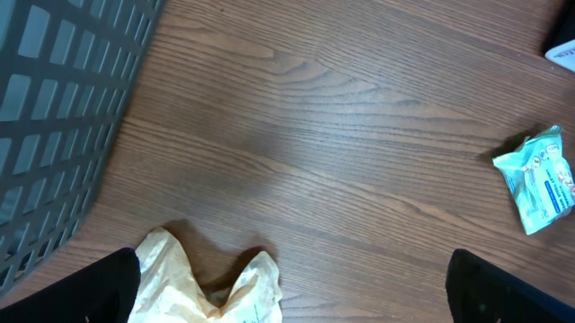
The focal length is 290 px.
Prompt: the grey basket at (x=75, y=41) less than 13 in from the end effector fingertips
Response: Yep.

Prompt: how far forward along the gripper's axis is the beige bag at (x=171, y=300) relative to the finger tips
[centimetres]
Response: 14.3 cm or so.

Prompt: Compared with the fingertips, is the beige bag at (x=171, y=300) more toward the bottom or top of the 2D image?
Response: The beige bag at (x=171, y=300) is nearer the bottom of the 2D image than the fingertips.

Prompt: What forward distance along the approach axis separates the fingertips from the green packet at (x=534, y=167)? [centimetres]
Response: Looks like 23.8 cm.

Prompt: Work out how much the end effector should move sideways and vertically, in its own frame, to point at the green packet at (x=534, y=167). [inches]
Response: The gripper should go 11.5 in to the right and 3.4 in down.

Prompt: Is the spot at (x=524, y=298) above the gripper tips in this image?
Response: Nope.

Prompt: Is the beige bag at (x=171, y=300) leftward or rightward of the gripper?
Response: That's left.

